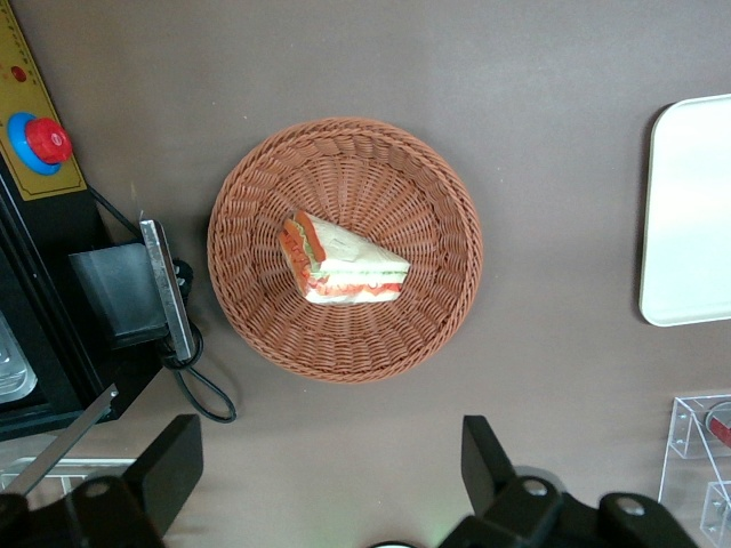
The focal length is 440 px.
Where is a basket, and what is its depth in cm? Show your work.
Position in the image: (439, 287)
Opposite edges: (207, 250), (482, 250)
Apparent size = 482 - 207 = 275 px
Real size: about 29.3 cm
Distance = focal length * real size / apparent size = 440 * 29.3 / 275 = 46.9 cm
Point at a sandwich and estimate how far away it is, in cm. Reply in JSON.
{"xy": [343, 263], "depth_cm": 40.8}
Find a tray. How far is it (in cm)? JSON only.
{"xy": [685, 216], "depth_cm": 51.2}
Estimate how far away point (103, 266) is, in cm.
45.7
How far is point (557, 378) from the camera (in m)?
0.583
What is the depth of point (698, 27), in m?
0.455
